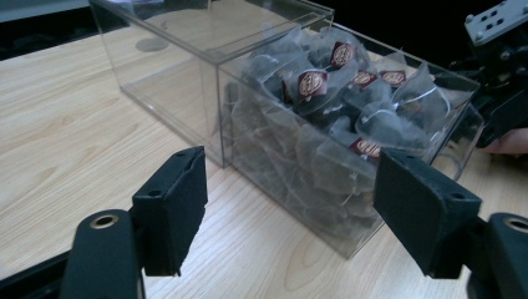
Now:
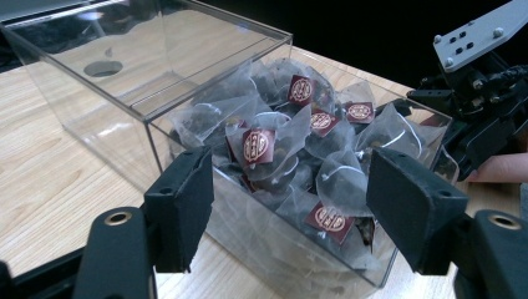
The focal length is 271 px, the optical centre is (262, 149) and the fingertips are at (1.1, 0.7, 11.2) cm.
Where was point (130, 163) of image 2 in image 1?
[180, 121]
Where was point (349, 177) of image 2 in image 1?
[386, 119]
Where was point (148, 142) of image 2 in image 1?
[215, 84]
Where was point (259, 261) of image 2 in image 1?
[299, 197]
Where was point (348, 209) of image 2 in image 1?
[385, 143]
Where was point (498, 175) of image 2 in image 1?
[520, 146]
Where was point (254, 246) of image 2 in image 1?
[297, 181]
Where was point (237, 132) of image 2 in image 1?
[292, 77]
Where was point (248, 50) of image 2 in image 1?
[294, 21]
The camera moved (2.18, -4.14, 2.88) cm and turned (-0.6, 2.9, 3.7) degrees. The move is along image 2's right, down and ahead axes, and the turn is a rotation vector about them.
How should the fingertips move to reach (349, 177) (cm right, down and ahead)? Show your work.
Same point in image 1: (386, 119)
Lens distortion: small
With the camera's turn undone = (386, 119) rotated by (0.6, -2.9, -3.7) degrees = (368, 109)
Disparity in y = 109 - 177 = -68 px
Pixels from centre = 109 - 149 = -40 px
Depth = (focal length · move down - pixels from centre · move ahead) / disparity = (271 · (-4.14) - (-40) · 2.88) / (-68) = (-1121.94 - (-115.2)) / (-68) = -1006.74 / (-68) = 14.8 cm
Right of the camera = (x - centre x) · depth / focal length = (349 - 262) · 14.8 / 271 = 4.8 cm
Down from the camera = (y - centre y) · depth / focal length = (177 - 149) · 14.8 / 271 = 1.5 cm
Offset = (right, down, depth) - fingertips = (4.8, 1.5, 14.8) - (1.1, 0.7, 11.2) = (3.7, 0.8, 3.6) cm
Would closing now pinch that exact spot? no
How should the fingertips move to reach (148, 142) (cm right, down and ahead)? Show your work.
Same point in image 1: (215, 84)
Lens distortion: small
With the camera's turn undone = (215, 84) rotated by (0.6, -2.9, -3.7) degrees = (196, 84)
Disparity in y = 84 - 142 = -58 px
Pixels from centre = 84 - 149 = -65 px
Depth = (focal length · move down - pixels from centre · move ahead) / disparity = (271 · (-4.14) - (-65) · 2.88) / (-58) = (-1121.94 - (-187.2)) / (-58) = -934.74 / (-58) = 16.1 cm
Right of the camera = (x - centre x) · depth / focal length = (148 - 262) · 16.1 / 271 = -6.8 cm
Down from the camera = (y - centre y) · depth / focal length = (142 - 149) · 16.1 / 271 = -0.4 cm
Offset = (right, down, depth) - fingertips = (-6.8, -0.4, 16.1) - (1.1, 0.7, 11.2) = (-7.9, -1.1, 4.9) cm
Would closing now pinch that exact spot? no
